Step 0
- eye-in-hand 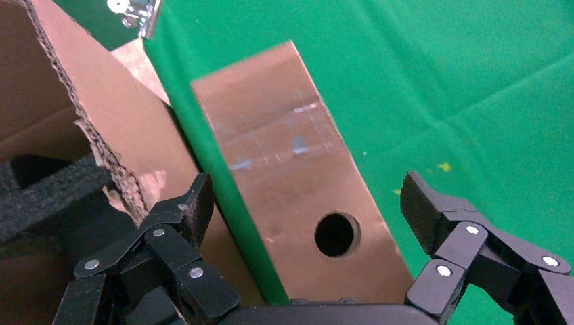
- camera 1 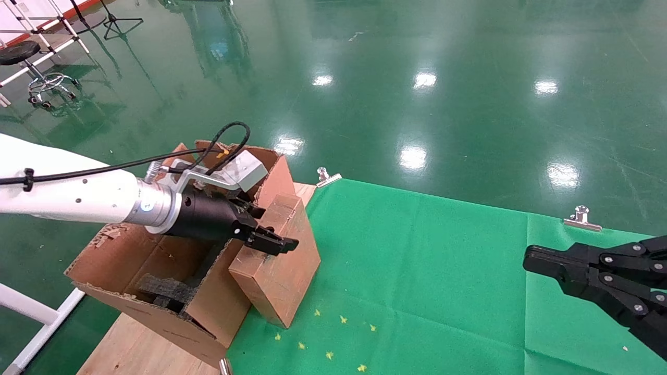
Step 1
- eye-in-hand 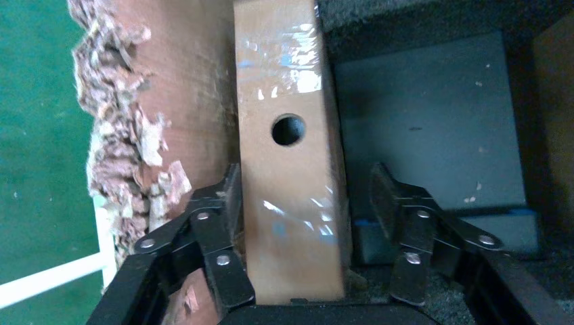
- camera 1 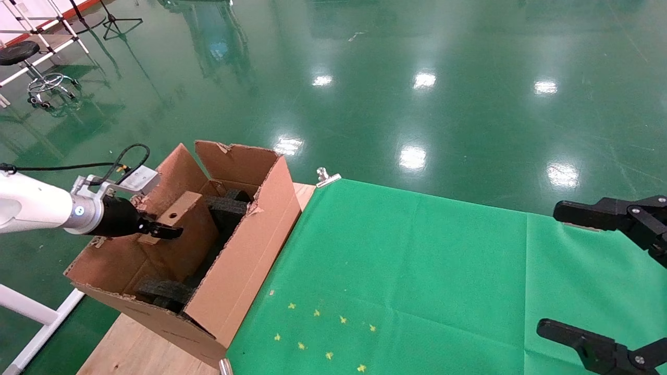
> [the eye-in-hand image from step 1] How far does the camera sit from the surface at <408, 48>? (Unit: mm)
80 mm.
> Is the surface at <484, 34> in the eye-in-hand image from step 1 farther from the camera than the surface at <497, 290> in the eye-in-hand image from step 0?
No.
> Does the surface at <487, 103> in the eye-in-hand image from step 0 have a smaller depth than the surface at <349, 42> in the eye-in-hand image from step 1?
No.
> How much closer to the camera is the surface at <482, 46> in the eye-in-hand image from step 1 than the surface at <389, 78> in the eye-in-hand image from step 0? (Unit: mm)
213 mm.
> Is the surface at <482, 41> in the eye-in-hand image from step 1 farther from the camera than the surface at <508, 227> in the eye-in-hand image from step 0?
No.
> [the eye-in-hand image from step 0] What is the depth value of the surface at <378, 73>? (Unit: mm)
291 mm.
